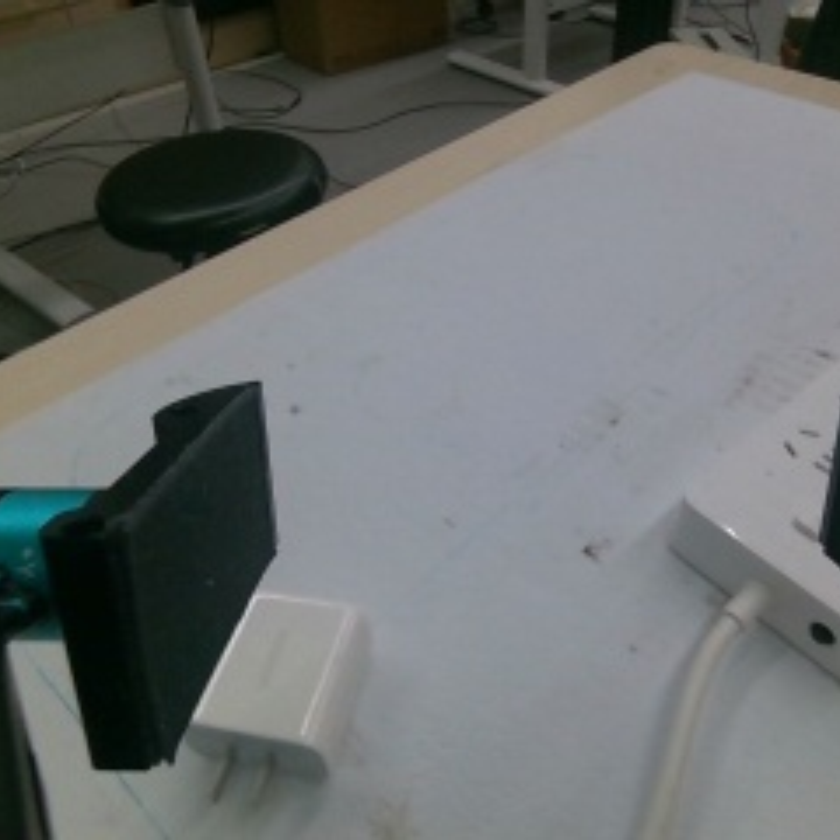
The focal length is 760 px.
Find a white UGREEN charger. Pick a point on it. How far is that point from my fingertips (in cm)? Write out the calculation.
Where the fingertips would meet: pixel (548, 470), depth ≈ 11.4 cm
White UGREEN charger: pixel (274, 708), depth ≈ 22.7 cm
Ahead = object depth − fingertip depth = 22.7 − 11.4 = 11.3 cm
Right of the fingertips ≈ -7.2 cm
Down from the fingertips ≈ 7.9 cm
Straight-line distance = √(ahead² + right² + down²) = √(11.3² + (-7.2)² + 7.9²) = 15.6 cm
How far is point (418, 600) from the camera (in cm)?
28.5
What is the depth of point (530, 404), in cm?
36.2
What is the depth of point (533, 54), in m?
2.28
